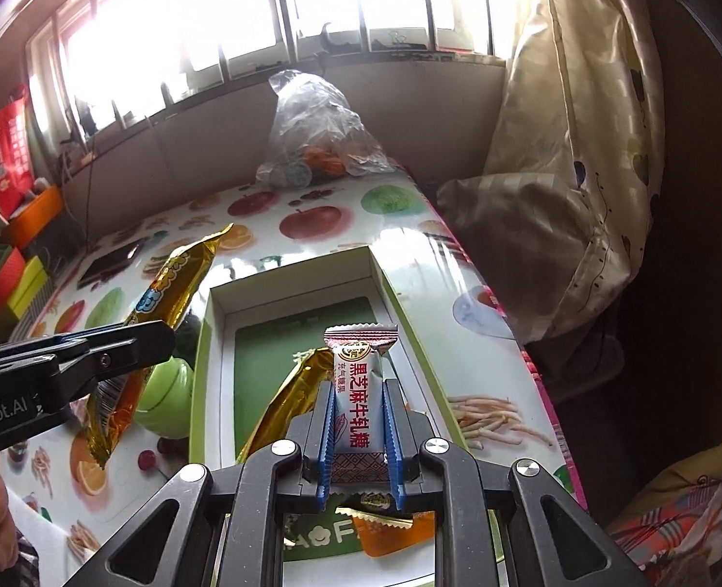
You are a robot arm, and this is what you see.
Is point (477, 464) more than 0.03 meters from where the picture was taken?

yes

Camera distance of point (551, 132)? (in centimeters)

about 44.6 centimeters

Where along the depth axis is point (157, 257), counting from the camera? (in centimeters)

about 38.4 centimeters

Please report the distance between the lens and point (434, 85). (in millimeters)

about 488 millimeters

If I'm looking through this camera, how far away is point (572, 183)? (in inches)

about 16.4 inches

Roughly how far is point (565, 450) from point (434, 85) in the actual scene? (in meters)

about 0.630 meters

